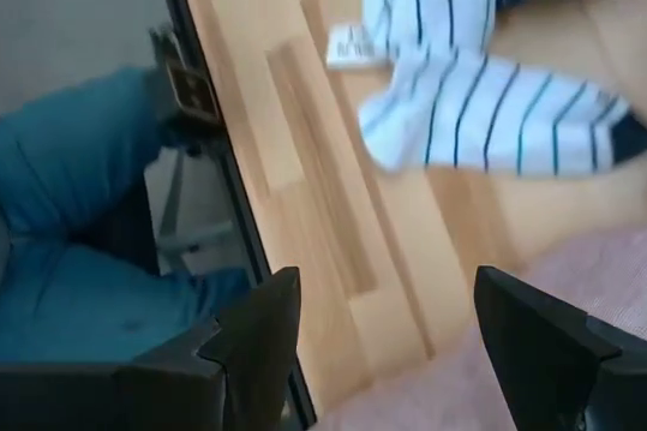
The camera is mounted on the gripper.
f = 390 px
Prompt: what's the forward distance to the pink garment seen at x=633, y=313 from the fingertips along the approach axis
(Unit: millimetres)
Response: 102 millimetres

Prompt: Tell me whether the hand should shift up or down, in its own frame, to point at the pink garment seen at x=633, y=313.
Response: down

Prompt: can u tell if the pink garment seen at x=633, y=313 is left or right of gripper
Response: right

